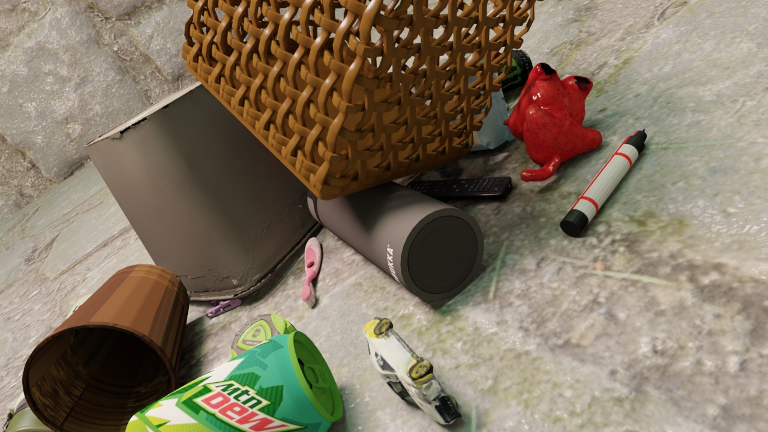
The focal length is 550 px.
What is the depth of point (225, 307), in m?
0.66
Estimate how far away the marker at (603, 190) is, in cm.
49.1
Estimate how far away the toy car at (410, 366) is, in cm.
39.8
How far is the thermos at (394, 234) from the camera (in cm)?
56.3
